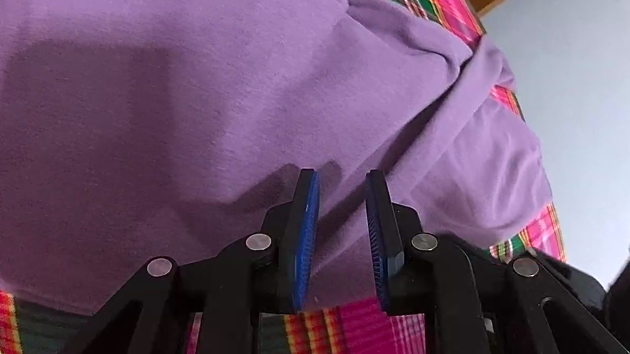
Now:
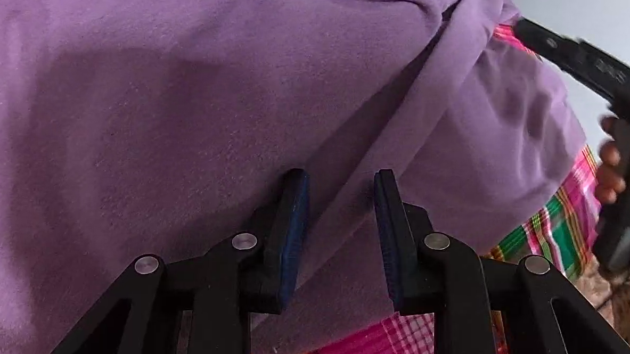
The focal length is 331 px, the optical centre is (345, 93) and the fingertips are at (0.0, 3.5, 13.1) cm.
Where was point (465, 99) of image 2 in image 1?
[461, 141]
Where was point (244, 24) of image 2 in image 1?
[327, 48]
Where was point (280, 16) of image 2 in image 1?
[356, 49]
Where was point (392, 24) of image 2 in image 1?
[426, 70]
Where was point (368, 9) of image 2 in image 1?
[412, 55]
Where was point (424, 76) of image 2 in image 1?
[438, 114]
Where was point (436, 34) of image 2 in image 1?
[452, 84]
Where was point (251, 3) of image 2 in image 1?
[334, 31]
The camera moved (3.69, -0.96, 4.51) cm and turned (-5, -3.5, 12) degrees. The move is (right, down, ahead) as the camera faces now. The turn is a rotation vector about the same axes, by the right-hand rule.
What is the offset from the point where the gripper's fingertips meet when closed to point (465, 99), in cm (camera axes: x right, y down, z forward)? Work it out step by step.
Match in image 1: (461, 141)
Lens distortion: too large to triangulate
Depth ~ 22.6 cm
Right of the camera ~ 8.6 cm
Down from the camera ~ 0.4 cm
From the fingertips = (right, down, depth) - fingertips = (8.6, 0.4, 22.6) - (0.0, 3.5, 13.1) = (8.6, -3.1, 9.5) cm
Would the fingertips close on that exact spot? no
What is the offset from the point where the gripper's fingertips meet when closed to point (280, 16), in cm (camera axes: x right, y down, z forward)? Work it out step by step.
Match in image 1: (356, 49)
Lens distortion: small
Without the rotation = (356, 49) rotated by (5, 3.5, -12) degrees = (364, 16)
Disparity in x = 364 - 280 = 84 px
Pixels from centre = 364 - 345 = 19 px
Depth = (focal length * move right - pixels from centre * move ahead) / disparity = (331 * 3.69 - 19 * 4.51) / 84 = (1221.39 - 85.69) / 84 = 1135.7 / 84 = 13.5 cm
Right of the camera ~ -2.8 cm
Down from the camera ~ -3.3 cm
From the fingertips = (right, down, depth) - fingertips = (-2.8, -3.3, 13.5) - (0.0, 3.5, 13.1) = (-2.8, -6.8, 0.4) cm
Would the fingertips close on that exact spot? no
